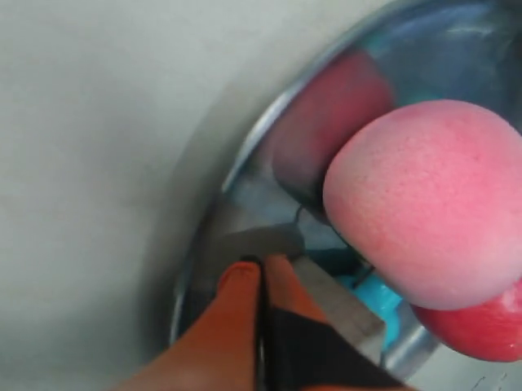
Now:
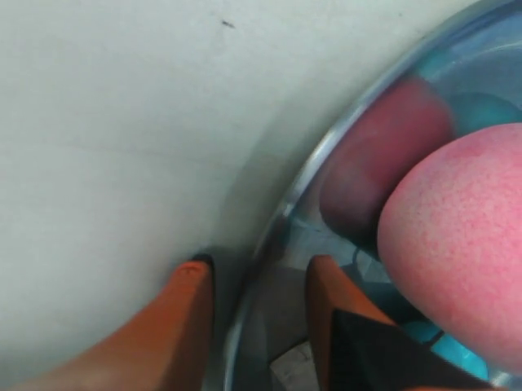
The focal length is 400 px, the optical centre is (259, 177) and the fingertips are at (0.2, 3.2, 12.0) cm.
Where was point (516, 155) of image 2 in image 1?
[446, 118]
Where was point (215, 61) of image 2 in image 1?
out of view
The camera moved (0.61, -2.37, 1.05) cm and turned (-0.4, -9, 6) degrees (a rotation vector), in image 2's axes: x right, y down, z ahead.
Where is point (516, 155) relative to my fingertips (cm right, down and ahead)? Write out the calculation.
Same point in image 1: (446, 118)
Lens distortion: small
Corrected for the turn = (446, 118) rotated by (0.4, 9, -6) degrees = (521, 85)
Shift in y = 85 - 155 = -70 px
Pixels from centre = 85 - 177 = -92 px
Depth = (focal length * move down - pixels from centre * move ahead) / shift = (400 * (-2.37) - (-92) * 1.05) / (-70) = (-948 - (-96.6)) / (-70) = -851.4 / (-70) = 12.2 cm
Right of the camera = (x - centre x) * depth / focal length = (516 - 259) * 12.2 / 400 = 7.8 cm
Down from the camera = (y - centre y) * depth / focal length = (155 - 177) * 12.2 / 400 = -0.7 cm
From the fingertips = (right, down, depth) - fingertips = (7.8, -0.7, 12.2) - (0.2, 3.2, 12.0) = (7.6, -3.9, 0.2) cm
Is that point where the fingertips would close? no
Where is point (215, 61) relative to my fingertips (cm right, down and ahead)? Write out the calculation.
Same point in image 1: out of view, so can't triangulate
Estimated depth: about 11.0 cm
Right of the camera = (x - centre x) * depth / focal length = (215 - 259) * 11.0 / 400 = -1.2 cm
Down from the camera = (y - centre y) * depth / focal length = (61 - 177) * 11.0 / 400 = -3.2 cm
From the fingertips = (right, down, depth) - fingertips = (-1.2, -3.2, 11.0) - (0.2, 3.2, 12.0) = (-1.4, -6.4, -1.0) cm
Is that point where the fingertips would close? no
